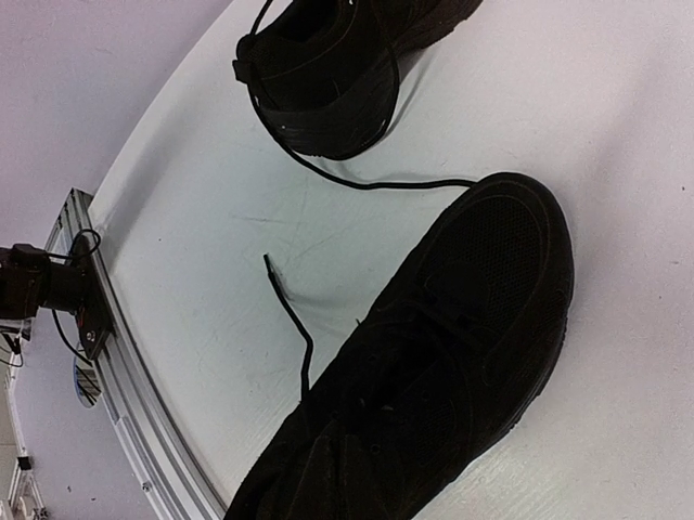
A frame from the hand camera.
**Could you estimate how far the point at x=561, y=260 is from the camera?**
roughly 159 millimetres

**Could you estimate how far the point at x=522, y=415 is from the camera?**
roughly 187 millimetres

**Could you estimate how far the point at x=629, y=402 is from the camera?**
roughly 163 millimetres

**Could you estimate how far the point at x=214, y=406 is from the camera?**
roughly 305 millimetres

